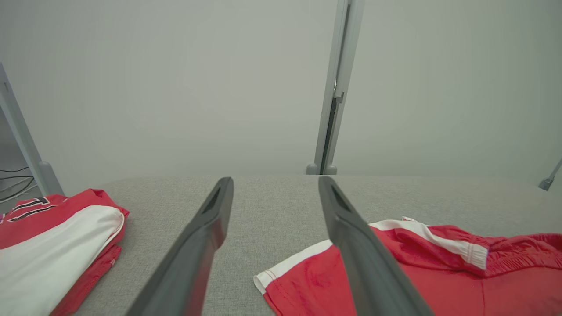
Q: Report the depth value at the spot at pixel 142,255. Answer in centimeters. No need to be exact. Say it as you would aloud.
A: Twenty-six centimetres.
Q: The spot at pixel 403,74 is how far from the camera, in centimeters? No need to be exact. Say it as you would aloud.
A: Sixty-eight centimetres.
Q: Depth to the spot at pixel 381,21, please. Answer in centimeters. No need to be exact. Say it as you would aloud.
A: Sixty centimetres.
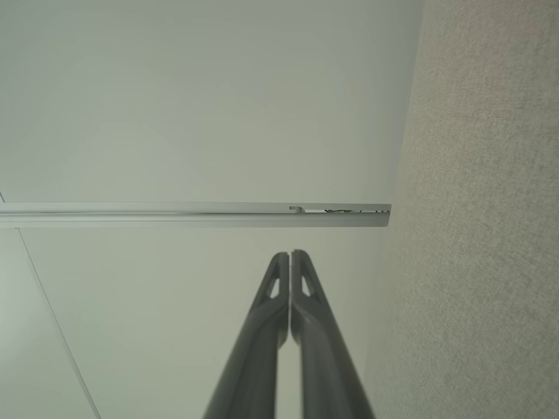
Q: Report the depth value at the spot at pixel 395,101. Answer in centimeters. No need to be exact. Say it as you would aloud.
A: Sixty-four centimetres.
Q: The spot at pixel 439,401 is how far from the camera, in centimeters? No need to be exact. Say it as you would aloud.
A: Twenty-two centimetres.
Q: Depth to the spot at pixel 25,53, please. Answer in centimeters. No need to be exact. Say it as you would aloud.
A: Sixty-two centimetres.
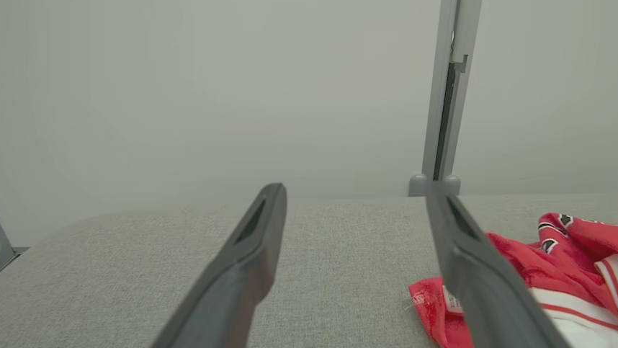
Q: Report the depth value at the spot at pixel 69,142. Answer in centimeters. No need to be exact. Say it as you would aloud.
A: Seventy-seven centimetres.
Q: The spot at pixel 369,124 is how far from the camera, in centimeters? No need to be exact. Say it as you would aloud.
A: Seventy-two centimetres.
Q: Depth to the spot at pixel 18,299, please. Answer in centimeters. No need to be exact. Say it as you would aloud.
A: Thirty-five centimetres.
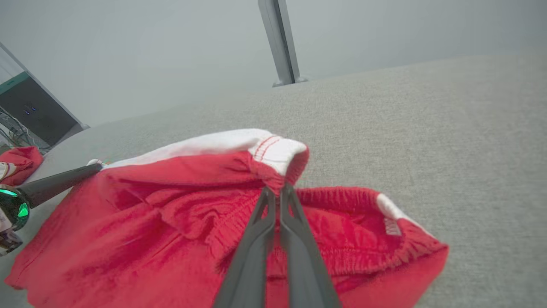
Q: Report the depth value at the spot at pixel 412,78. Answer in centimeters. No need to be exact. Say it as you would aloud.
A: Twenty-five centimetres.
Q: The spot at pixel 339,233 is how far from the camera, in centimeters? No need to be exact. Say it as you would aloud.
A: Thirteen centimetres.
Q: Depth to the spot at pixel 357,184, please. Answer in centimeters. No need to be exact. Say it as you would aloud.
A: Sixteen centimetres.
